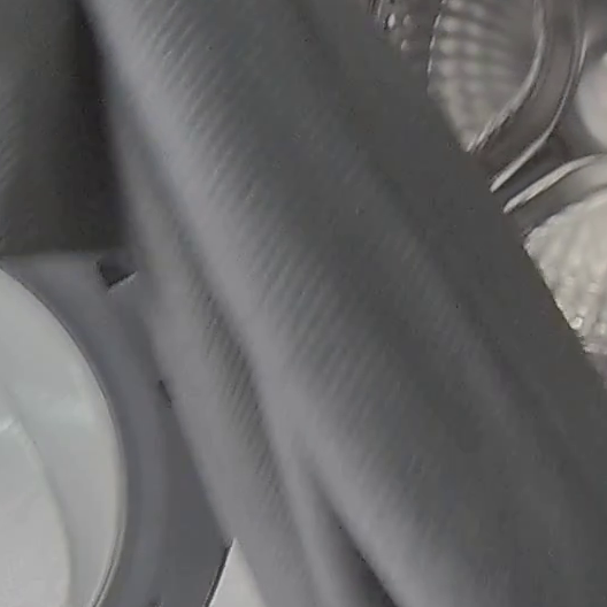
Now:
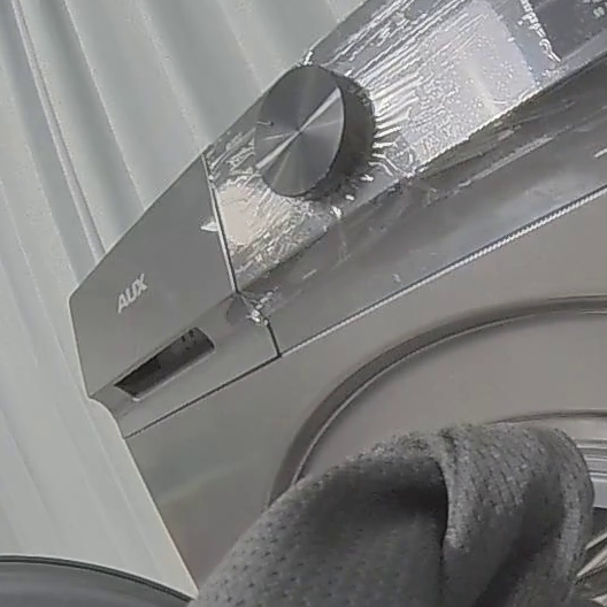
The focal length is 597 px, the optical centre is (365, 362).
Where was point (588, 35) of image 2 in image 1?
out of view
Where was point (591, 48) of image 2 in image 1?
out of view
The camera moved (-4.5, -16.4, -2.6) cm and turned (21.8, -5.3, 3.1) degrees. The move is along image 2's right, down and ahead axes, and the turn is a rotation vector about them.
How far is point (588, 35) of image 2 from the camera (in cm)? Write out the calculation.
In image 1: out of view, so can't triangulate
Estimated depth ~ 17.9 cm
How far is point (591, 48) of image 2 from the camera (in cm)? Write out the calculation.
In image 1: out of view, so can't triangulate
Estimated depth ~ 17.9 cm
